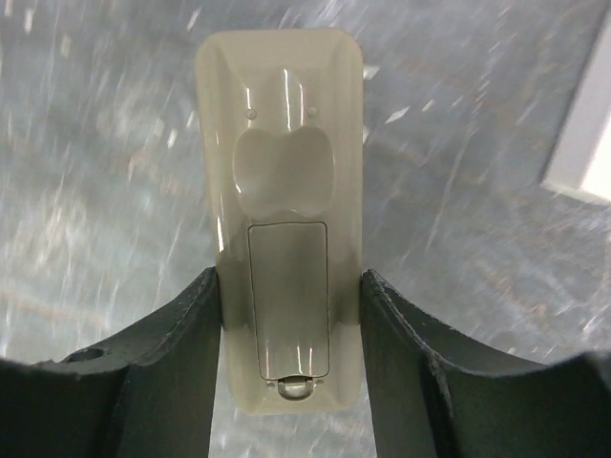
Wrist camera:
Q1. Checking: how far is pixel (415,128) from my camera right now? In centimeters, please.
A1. It's roughly 16.6 cm from the lens.

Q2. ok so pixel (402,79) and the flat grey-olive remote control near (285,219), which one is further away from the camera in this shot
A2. Pixel (402,79).

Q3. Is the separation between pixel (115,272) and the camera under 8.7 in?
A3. Yes.

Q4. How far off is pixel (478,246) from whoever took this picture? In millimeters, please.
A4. Roughly 180 mm.

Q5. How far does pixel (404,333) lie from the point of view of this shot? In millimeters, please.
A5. The depth is 88 mm.

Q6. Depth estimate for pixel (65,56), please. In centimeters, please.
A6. It's roughly 14.3 cm from the lens.

